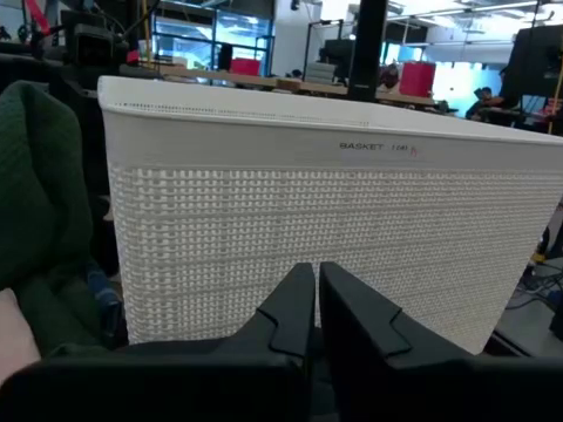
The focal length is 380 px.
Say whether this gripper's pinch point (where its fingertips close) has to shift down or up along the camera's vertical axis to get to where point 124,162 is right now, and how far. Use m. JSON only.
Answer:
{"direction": "up", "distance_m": 0.040}

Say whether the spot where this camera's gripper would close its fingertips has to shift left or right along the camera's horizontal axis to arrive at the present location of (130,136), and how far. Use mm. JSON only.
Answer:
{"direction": "left", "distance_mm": 74}

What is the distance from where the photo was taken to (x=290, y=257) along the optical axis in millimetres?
219

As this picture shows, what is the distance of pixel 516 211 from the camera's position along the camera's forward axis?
276 mm

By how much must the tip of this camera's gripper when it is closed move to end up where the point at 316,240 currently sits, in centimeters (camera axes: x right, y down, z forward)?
(1.0, -0.2, 11.3)

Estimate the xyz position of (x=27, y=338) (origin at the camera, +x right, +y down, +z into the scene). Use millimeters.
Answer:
(-174, 87, 256)

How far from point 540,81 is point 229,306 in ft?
9.322

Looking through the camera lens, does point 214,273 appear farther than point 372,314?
Yes

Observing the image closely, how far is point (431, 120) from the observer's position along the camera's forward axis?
1.387 ft

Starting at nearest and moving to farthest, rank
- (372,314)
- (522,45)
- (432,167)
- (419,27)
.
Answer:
(372,314) < (432,167) < (522,45) < (419,27)

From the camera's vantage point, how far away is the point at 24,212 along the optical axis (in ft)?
0.872

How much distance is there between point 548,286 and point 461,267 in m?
2.403

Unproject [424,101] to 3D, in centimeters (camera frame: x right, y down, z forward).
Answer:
(115.0, -88.6, 308.2)

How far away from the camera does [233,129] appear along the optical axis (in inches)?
6.91

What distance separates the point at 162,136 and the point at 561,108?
2777 mm

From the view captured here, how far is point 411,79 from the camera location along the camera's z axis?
3.134m

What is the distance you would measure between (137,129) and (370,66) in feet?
6.751

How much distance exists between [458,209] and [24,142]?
0.313 metres

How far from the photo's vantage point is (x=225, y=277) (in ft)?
0.679

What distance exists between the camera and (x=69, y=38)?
1.674 feet

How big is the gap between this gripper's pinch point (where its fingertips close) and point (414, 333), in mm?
45

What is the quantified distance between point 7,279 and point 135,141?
17.1cm

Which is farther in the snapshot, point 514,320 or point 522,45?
point 522,45

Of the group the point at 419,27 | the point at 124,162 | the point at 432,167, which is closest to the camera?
the point at 124,162

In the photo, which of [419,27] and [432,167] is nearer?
[432,167]

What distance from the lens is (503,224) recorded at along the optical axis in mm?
276

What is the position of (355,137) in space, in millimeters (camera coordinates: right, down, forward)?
(39, -39, 203)
